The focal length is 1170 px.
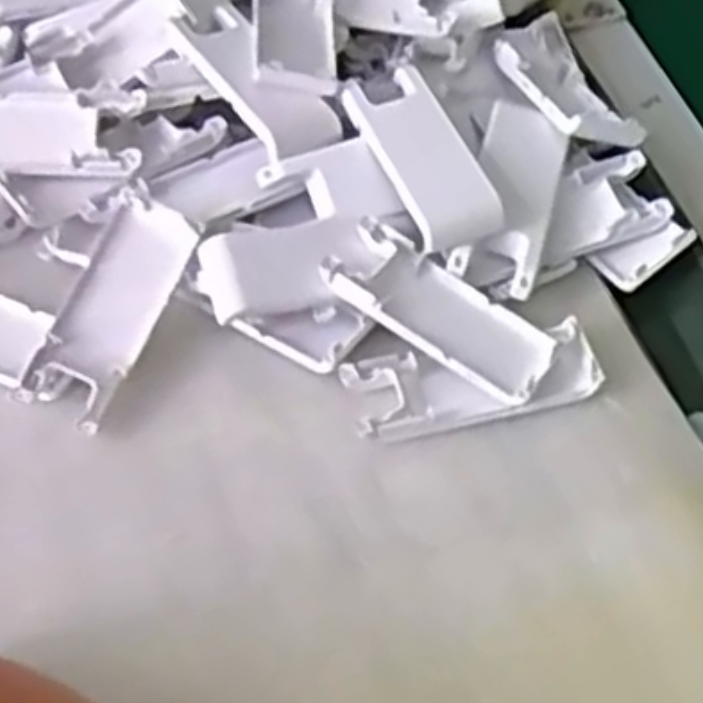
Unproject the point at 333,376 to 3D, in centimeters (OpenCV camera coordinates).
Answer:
(-0.7, 1.1, 49.3)

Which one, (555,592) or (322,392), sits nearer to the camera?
(555,592)

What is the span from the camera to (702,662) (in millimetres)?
402

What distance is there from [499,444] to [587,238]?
116mm

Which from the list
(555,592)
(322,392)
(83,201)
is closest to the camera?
(555,592)

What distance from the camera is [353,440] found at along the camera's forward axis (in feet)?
1.541

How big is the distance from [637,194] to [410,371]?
0.466 feet

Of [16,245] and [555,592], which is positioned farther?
[16,245]

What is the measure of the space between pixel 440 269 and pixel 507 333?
4.1cm

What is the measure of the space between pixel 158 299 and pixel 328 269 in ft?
0.235

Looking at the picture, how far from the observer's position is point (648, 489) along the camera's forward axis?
0.447 meters

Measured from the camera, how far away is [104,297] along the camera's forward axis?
0.497 metres

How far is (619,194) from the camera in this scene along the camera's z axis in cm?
54.3

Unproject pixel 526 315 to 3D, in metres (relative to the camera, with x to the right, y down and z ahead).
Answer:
(0.077, -0.016, 0.517)

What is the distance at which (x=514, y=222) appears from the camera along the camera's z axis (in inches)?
20.26

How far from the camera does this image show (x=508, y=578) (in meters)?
0.431

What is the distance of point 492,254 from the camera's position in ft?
1.737

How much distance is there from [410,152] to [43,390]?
0.191m

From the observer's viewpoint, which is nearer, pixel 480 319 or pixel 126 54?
pixel 480 319

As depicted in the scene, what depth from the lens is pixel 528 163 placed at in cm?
53.7

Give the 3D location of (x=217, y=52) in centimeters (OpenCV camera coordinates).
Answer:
(-6.2, -13.9, 56.4)

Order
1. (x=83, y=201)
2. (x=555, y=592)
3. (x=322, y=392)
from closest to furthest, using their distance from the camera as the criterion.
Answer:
(x=555, y=592), (x=322, y=392), (x=83, y=201)

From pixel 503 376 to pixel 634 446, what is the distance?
62mm
